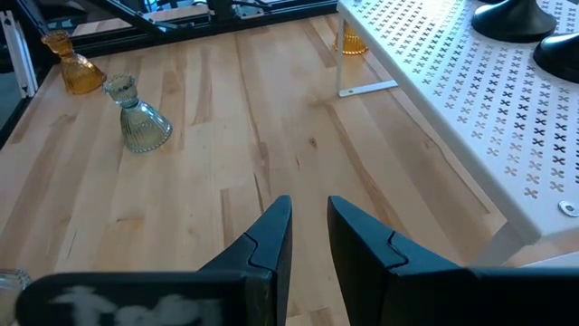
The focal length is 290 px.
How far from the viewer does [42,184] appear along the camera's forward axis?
15.08 inches

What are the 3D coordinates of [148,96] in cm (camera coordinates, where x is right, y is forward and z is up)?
(-23.6, 49.6, 11.0)

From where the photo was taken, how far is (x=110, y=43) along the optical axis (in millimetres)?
604

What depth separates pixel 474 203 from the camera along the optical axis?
1.046 feet

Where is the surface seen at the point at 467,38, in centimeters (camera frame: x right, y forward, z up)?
(17.0, 27.6, 11.7)

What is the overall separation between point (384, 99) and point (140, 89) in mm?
411

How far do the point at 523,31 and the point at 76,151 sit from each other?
1.809 ft

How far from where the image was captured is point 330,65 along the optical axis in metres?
0.512

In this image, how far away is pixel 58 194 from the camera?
1.216 feet

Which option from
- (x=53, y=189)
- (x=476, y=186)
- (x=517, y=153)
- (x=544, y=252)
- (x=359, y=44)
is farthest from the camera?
(x=359, y=44)

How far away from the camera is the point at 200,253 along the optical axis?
0.305m

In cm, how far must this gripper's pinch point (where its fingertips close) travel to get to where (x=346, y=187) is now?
24.2

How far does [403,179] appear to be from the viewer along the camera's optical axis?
13.61 inches

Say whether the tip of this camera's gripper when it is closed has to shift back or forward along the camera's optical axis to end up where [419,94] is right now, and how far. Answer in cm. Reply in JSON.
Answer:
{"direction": "forward", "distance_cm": 12.1}

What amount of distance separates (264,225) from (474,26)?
32.1 cm

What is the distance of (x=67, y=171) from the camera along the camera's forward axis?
15.58 inches

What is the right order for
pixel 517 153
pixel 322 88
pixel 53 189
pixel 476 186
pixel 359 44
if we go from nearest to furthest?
pixel 517 153 < pixel 476 186 < pixel 53 189 < pixel 322 88 < pixel 359 44

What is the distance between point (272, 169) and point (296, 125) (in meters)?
0.085

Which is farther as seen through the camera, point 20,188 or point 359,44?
point 359,44

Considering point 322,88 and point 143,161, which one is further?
point 322,88

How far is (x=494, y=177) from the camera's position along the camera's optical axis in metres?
0.173

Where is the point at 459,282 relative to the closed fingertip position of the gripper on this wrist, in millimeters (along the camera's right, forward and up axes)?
(13, -69, 2)

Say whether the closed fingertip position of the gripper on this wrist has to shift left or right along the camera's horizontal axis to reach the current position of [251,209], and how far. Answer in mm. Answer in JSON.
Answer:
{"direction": "left", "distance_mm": 52}

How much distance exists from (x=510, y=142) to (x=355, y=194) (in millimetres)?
171

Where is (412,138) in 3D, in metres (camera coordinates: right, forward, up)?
(0.165, 0.387, 0.031)

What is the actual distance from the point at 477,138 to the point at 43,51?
29.28 inches
